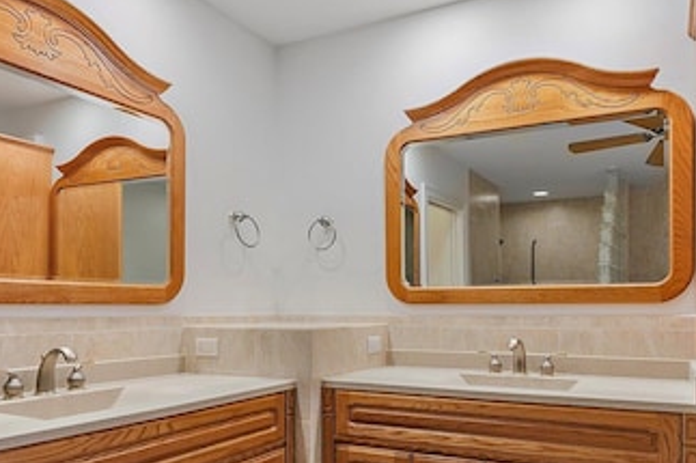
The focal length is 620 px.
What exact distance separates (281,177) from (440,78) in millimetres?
973

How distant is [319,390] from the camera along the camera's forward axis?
92.6 inches

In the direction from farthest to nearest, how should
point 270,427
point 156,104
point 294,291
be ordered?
point 294,291 > point 156,104 > point 270,427

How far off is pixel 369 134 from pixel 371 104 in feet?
0.48

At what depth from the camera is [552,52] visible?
107 inches

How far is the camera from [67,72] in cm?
236

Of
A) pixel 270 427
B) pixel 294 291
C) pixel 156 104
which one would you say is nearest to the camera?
pixel 270 427

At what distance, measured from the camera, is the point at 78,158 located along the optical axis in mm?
2381

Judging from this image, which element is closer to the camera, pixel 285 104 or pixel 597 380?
pixel 597 380

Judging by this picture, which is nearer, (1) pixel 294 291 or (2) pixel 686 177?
(2) pixel 686 177

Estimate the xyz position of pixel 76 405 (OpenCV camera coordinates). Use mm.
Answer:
(-893, 585, 2057)

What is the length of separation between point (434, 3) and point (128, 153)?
5.01ft

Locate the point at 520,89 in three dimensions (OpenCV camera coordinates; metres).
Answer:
(0.76, -0.61, 2.76)

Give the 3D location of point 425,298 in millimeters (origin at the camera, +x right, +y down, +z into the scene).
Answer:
(367, 319, 2857)

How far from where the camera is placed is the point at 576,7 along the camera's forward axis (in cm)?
270

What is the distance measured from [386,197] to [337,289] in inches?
20.6

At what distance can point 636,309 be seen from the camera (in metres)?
2.41

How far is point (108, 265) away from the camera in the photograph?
242 cm

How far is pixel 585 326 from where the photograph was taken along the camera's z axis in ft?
8.18

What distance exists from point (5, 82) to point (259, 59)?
1.41m

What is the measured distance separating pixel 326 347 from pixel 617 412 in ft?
3.55

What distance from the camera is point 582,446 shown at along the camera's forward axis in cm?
188

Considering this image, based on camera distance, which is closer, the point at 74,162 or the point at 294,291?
the point at 74,162
